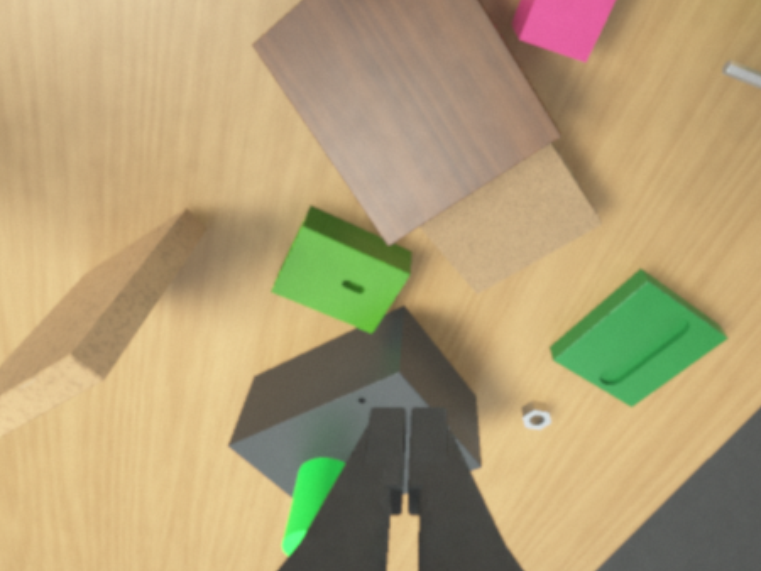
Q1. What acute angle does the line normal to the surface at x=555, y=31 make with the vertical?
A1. 0 deg

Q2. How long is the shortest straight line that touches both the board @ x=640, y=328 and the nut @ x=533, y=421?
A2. 4.3 cm

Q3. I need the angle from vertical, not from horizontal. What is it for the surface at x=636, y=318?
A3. 90 deg

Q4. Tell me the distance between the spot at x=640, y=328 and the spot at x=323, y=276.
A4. 20.2 cm

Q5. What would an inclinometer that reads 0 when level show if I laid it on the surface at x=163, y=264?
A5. 90 deg

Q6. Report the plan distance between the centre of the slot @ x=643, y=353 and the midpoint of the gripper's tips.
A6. 20.4 cm

